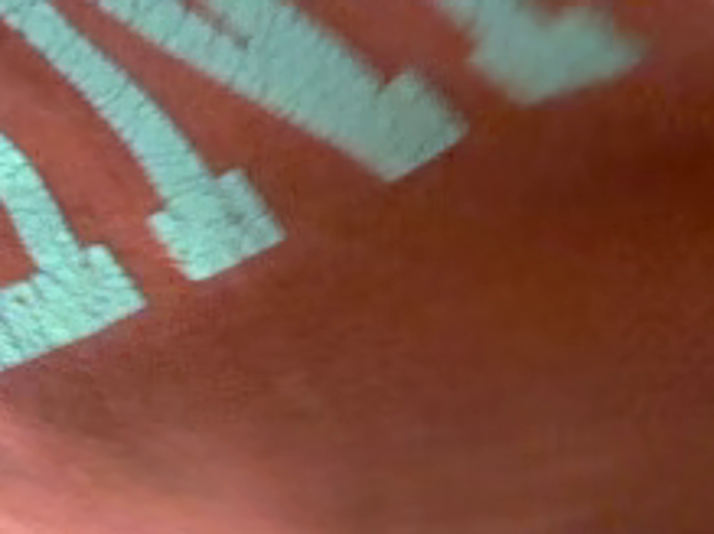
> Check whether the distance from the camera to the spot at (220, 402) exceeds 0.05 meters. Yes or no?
Yes.
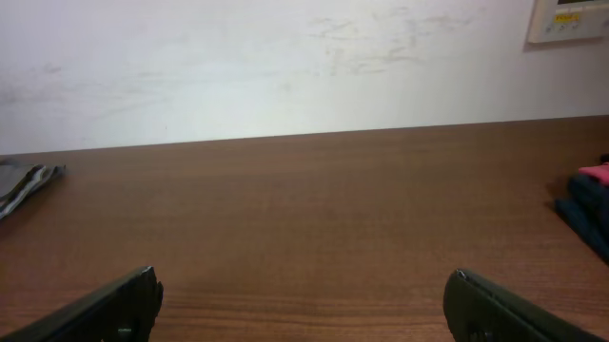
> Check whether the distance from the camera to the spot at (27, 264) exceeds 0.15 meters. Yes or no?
Yes.
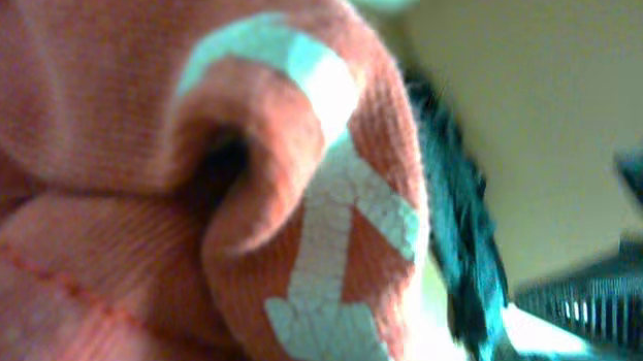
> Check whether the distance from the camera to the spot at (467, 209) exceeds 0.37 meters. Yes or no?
Yes.
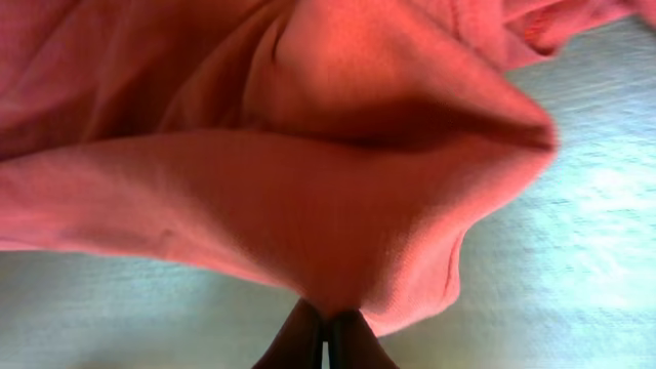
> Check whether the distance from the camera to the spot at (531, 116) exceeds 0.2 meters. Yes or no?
No.
